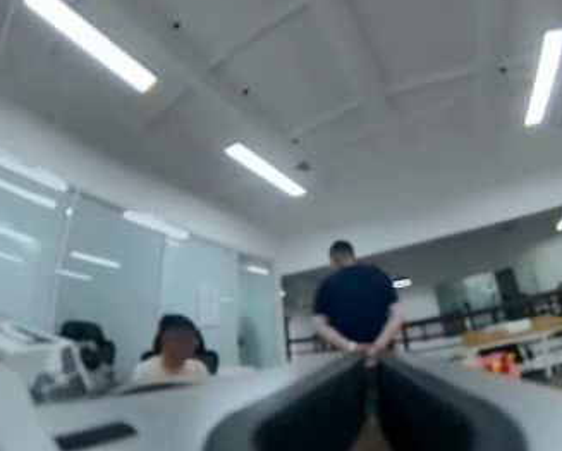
Please compare pixel 184,23 and pixel 502,167 and say which is nearer to the camera.
A) pixel 184,23
B) pixel 502,167
-> A)
How long would a straight line from pixel 445,45 to pixel 256,43 be?
A) 2.00 metres
B) 3.12 metres
C) 4.86 metres
-> A)
Is pixel 445,45 or pixel 420,172 the nearer one?
A) pixel 420,172
B) pixel 445,45
-> B)
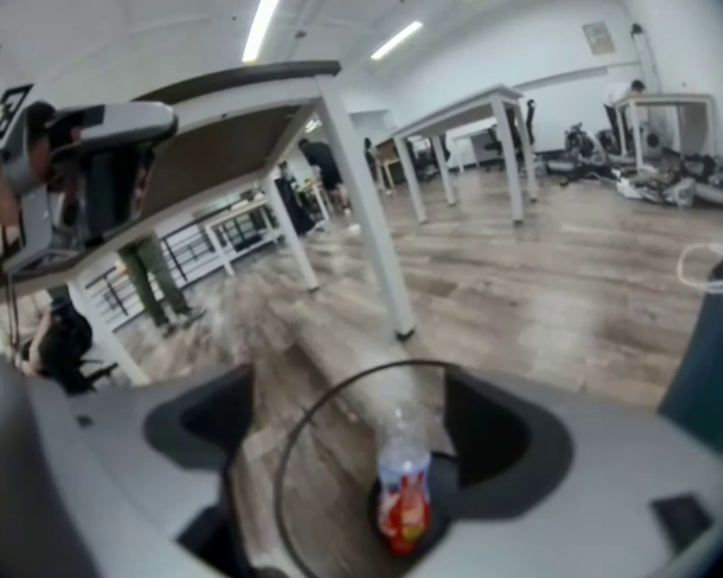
Please compare pixel 401,195 and pixel 390,396 and say which is nearer to the camera.
A) pixel 390,396
B) pixel 401,195
-> A)
How long would a straight line from pixel 225,114 to pixel 353,175 be?
A) 0.52 metres
B) 0.28 metres
-> B)
Is pixel 288,417 or pixel 298,323 the nearer one?
A) pixel 298,323
B) pixel 288,417
-> B)
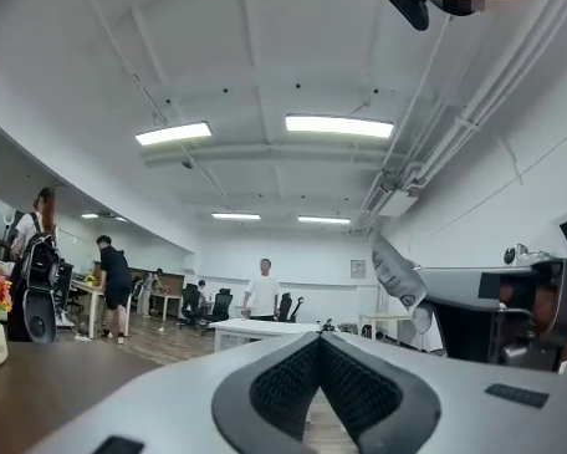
Please compare pixel 354,125 and pixel 157,194 and say which is nearer to the camera.
A) pixel 157,194
B) pixel 354,125
-> B)
How long would a straight line from pixel 428,178 to pixel 354,125 be?
A) 0.90 metres
B) 1.41 metres
-> B)
Is pixel 284,102 or pixel 262,188 the nearer one?
A) pixel 284,102
B) pixel 262,188
-> A)
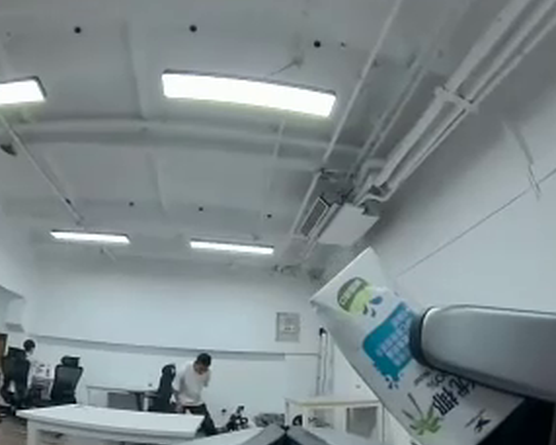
Please compare pixel 373,110 and pixel 201,73 and say which is nearer to the camera.
A) pixel 373,110
B) pixel 201,73
-> B)
How long would a straight line from pixel 201,73 to pixel 69,196 be?
A) 1.75 metres
B) 3.34 metres
-> B)
Is pixel 108,100 or pixel 82,237 the nearer one?
A) pixel 108,100
B) pixel 82,237
-> A)
